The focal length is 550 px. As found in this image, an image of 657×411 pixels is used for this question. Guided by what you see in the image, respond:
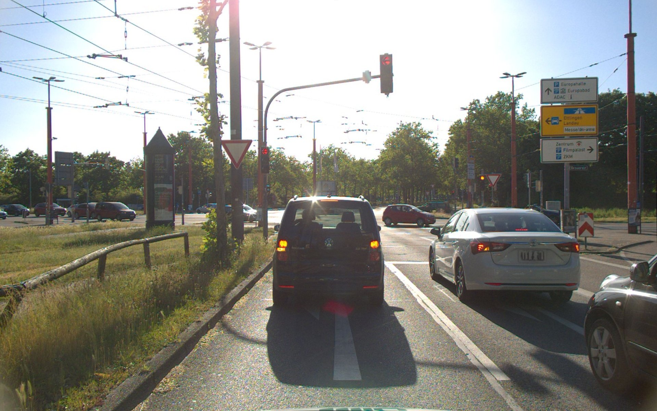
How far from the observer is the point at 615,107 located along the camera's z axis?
64.7m

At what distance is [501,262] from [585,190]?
6847 cm

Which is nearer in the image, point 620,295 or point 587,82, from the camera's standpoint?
point 620,295

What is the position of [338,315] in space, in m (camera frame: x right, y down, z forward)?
(0.07, 1.50, 7.63)

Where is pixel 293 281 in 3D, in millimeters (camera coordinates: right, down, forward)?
(-587, 1086, 7969)

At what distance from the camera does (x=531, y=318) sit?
7.58 meters

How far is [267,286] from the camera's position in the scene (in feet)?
33.8

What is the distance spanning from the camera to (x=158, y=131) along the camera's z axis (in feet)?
99.7

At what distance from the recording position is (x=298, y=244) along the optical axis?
7.99 m

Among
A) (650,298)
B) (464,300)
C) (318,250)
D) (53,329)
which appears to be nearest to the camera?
(650,298)

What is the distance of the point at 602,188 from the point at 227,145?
208ft

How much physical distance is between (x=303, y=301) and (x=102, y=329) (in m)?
3.80

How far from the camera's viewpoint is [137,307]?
6936 mm

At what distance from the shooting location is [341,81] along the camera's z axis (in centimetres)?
1751

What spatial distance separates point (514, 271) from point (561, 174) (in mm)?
65846

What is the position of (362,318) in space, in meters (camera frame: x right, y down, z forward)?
(0.40, 1.54, 7.69)

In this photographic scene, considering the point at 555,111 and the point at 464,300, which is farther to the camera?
the point at 555,111

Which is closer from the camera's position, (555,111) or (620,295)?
(620,295)

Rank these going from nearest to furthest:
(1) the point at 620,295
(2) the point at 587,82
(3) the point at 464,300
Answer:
(1) the point at 620,295, (3) the point at 464,300, (2) the point at 587,82

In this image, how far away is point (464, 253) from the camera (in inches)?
350

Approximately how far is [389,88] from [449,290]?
8373mm

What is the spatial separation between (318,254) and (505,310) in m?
2.89

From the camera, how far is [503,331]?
22.8 feet
